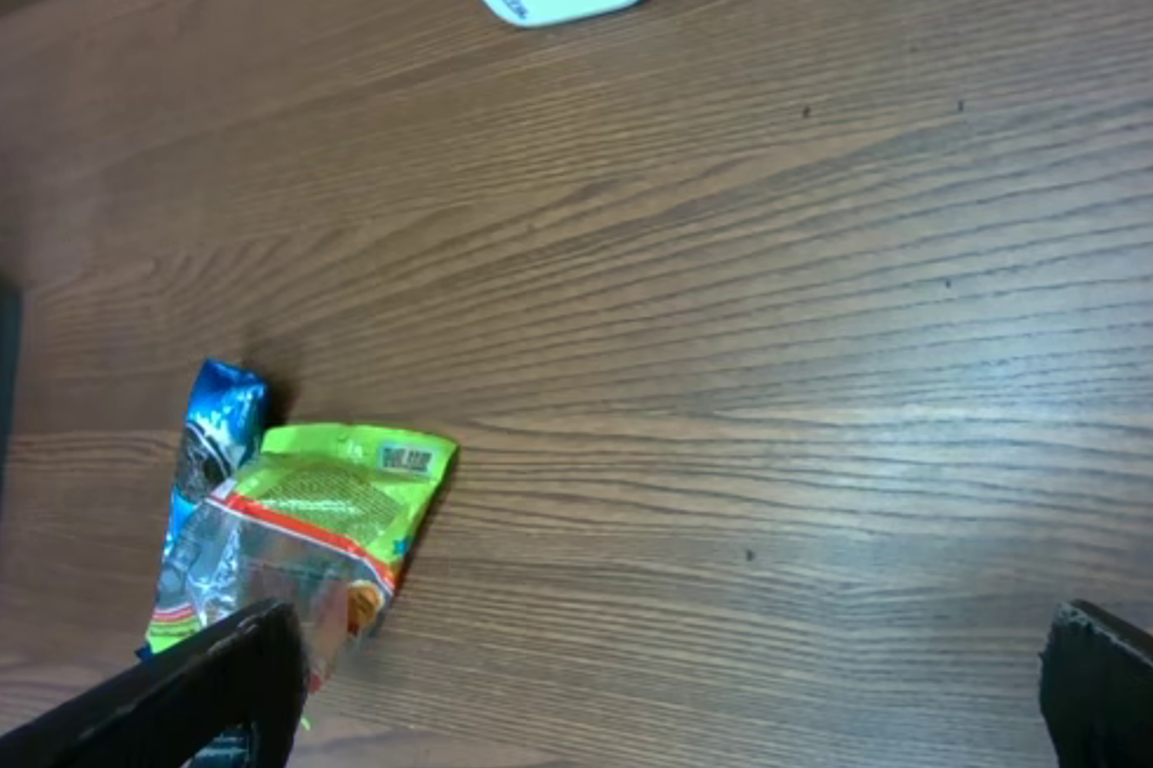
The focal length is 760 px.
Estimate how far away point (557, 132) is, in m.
0.406
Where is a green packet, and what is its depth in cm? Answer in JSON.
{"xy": [297, 536], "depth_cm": 37.0}
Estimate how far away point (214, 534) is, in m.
0.361
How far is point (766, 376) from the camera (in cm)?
34.2
